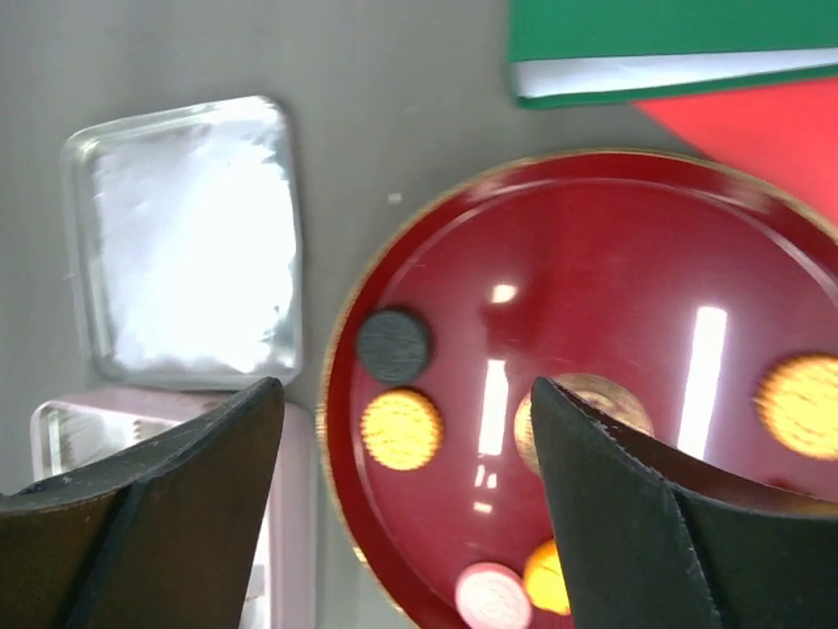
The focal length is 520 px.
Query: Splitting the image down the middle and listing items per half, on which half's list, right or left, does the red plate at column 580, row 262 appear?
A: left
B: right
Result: B
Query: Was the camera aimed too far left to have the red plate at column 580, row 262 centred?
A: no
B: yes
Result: B
